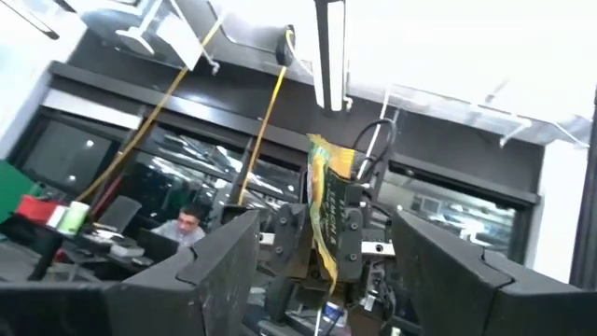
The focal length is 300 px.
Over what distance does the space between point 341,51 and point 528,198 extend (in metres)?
2.088

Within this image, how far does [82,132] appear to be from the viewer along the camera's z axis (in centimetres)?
331.3

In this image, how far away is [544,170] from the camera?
256.1 cm

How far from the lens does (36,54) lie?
126.31 inches

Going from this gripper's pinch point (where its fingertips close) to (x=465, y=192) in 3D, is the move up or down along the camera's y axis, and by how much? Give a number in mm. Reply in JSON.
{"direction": "down", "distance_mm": 176}

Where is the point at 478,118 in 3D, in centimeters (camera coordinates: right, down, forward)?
(150.2, -45.0, 254.7)

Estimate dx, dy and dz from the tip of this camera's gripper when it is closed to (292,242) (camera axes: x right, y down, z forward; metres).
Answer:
(-0.017, 0.037, 0.128)

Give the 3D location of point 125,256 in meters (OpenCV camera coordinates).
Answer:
(-1.072, 0.519, 1.829)

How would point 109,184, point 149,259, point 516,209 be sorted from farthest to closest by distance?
point 109,184 → point 516,209 → point 149,259

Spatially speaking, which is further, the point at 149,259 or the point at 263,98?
the point at 263,98

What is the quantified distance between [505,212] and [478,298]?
3.137m

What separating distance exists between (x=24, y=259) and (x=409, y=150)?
148.21 inches

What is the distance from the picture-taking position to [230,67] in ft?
10.539

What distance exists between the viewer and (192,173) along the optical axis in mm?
3090

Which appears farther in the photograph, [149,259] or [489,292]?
[149,259]

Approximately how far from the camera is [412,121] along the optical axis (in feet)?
9.229

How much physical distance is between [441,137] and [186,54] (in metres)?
2.481

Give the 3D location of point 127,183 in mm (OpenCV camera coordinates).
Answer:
(-1816, 129, 3137)

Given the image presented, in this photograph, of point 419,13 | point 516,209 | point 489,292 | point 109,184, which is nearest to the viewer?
point 489,292

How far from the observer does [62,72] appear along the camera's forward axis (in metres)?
3.370

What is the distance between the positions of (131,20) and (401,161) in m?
2.596

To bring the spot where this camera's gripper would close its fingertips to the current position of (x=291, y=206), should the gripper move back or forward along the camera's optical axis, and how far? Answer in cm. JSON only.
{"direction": "forward", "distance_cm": 15.1}

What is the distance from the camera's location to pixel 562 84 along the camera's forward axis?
6.261 ft

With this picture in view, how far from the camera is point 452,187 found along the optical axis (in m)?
2.702

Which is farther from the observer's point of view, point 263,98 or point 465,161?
point 263,98

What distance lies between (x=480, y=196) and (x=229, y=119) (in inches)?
96.90

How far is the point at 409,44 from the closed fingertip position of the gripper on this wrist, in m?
2.228
